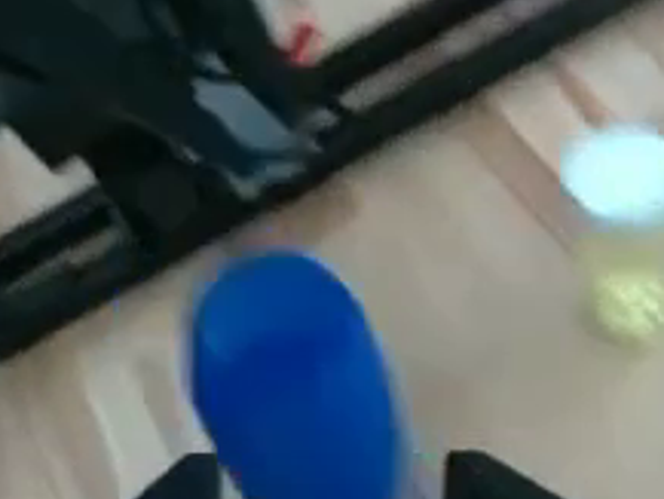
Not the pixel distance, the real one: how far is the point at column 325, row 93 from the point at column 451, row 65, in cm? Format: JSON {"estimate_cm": 6.9}
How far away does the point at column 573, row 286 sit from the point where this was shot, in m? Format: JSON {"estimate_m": 0.295}
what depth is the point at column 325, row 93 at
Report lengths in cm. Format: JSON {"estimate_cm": 56.2}
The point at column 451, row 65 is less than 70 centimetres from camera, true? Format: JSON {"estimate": true}
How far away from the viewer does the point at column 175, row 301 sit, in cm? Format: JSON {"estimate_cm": 52.7}
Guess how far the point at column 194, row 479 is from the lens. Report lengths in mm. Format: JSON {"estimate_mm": 96}
